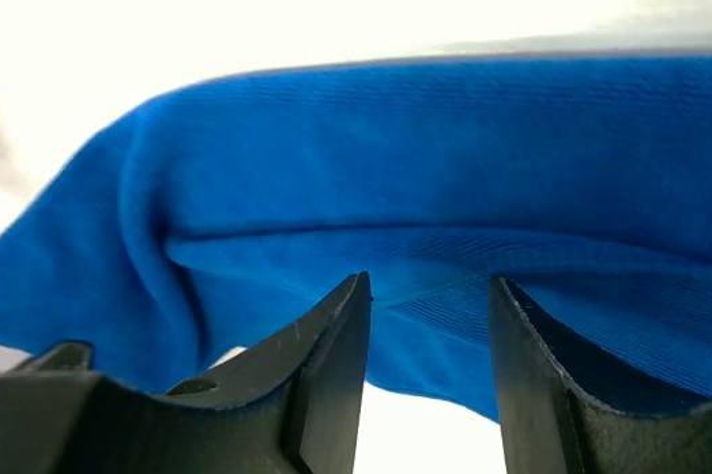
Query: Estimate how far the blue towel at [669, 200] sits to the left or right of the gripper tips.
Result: Right 59 millimetres.
